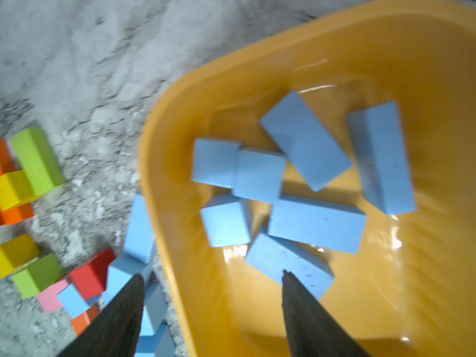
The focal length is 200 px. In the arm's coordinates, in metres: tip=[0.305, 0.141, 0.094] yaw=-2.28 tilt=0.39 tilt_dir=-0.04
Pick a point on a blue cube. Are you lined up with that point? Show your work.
Blue cube: pixel (374, 125)
Going straight down, the gripper lands at: (233, 237)
Gap right in the picture ≈ 0.079 m
Gap up in the picture ≈ 0.073 m
Picture right, in the arm's axes = (cos(yaw), sin(yaw)) = (cos(-2.28), sin(-2.28)) = (-0.651, -0.759)
Picture up, in the arm's axes = (-sin(yaw), cos(yaw)) = (0.759, -0.651)
Move = gap right · picture right + gap up · picture up = 0.079 · (-0.651, -0.759) + 0.073 · (0.759, -0.651) = (0.004, -0.107) m
Goal = tip + move = (0.305, 0.141) + (0.004, -0.107) = (0.309, 0.034) m
Distance to move = √(0.004² + (-0.107)²) = 0.107 m
Lined up (within 0.02 m)? 0.107 ≥ 0.02, so no
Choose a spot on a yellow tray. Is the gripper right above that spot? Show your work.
Yellow tray: pixel (416, 296)
Going straight down, the gripper lands at: (233, 237)
Gap right in the picture ≈ 0.128 m
Gap up in the picture ≈ -0.038 m
Picture right, in the arm's axes = (cos(yaw), sin(yaw)) = (cos(-2.28), sin(-2.28)) = (-0.651, -0.759)
Picture up, in the arm's axes = (-sin(yaw), cos(yaw)) = (0.759, -0.651)
Move = gap right · picture right + gap up · picture up = 0.128 · (-0.651, -0.759) + (-0.038) · (0.759, -0.651) = (-0.112, -0.072) m
Goal = tip + move = (0.305, 0.141) + (-0.112, -0.072) = (0.193, 0.069) m
Distance to move = √((-0.112)² + (-0.072)²) = 0.133 m
Lined up (within 0.02 m)? 0.133 ≥ 0.02, so no
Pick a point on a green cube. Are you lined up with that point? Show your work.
Green cube: pixel (43, 272)
Going straight down, the gripper lands at: (233, 237)
Gap right in the picture ≈ -0.220 m
Gap up in the picture ≈ -0.075 m
Picture right, in the arm's axes = (cos(yaw), sin(yaw)) = (cos(-2.28), sin(-2.28)) = (-0.651, -0.759)
Picture up, in the arm's axes = (-sin(yaw), cos(yaw)) = (0.759, -0.651)
Move = gap right · picture right + gap up · picture up = -0.220 · (-0.651, -0.759) + (-0.075) · (0.759, -0.651) = (0.086, 0.216) m
Goal = tip + move = (0.305, 0.141) + (0.086, 0.216) = (0.391, 0.357) m
Distance to move = √(0.086² + 0.216²) = 0.232 m
Lined up (within 0.02 m)? 0.232 ≥ 0.02, so no
